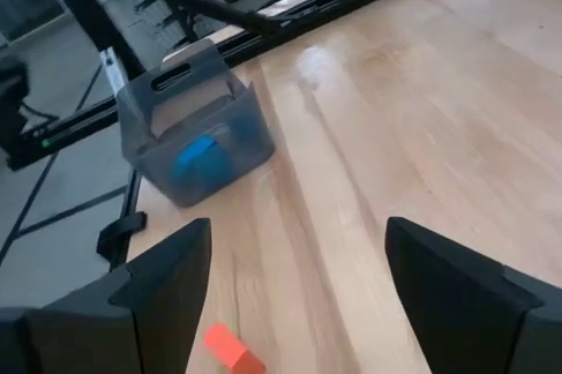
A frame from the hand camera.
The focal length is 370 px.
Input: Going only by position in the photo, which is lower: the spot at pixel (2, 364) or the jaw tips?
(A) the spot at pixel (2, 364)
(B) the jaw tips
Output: A
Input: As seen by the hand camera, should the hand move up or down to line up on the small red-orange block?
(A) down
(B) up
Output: A
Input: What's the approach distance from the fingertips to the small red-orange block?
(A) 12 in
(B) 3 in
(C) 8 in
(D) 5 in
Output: B
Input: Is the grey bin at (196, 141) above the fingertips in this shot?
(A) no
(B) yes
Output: B
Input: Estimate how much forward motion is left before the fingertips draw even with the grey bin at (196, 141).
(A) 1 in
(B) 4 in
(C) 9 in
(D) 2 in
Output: C
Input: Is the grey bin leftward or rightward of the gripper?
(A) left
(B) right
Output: A
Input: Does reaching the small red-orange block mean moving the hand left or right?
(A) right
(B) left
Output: B
